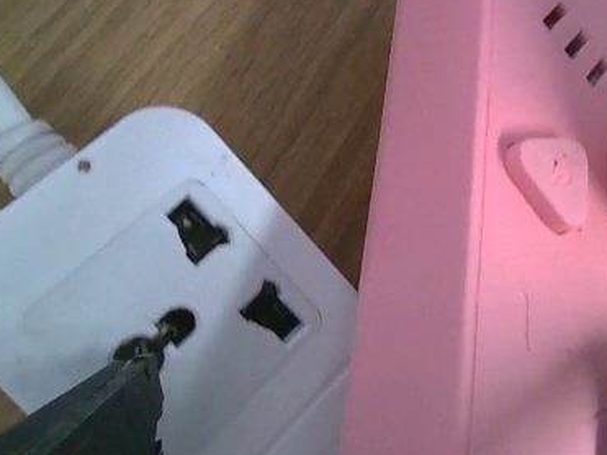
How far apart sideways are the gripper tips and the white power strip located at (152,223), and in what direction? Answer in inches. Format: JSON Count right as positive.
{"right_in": -1.5}
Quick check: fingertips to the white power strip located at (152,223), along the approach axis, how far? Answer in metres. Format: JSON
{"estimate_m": 0.017}
